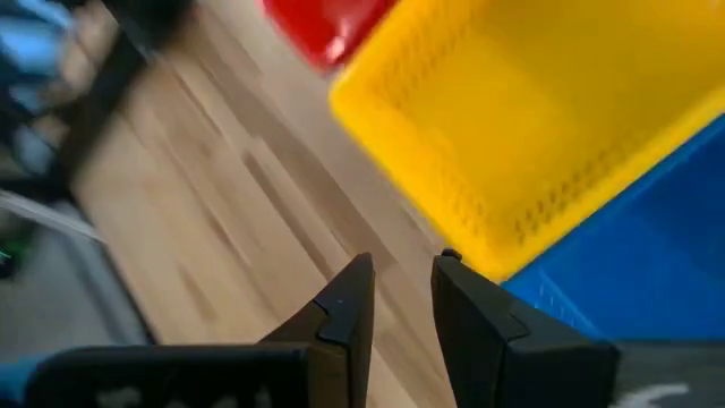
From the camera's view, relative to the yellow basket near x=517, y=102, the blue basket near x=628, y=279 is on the right.
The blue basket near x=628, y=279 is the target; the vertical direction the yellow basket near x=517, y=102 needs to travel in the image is down.
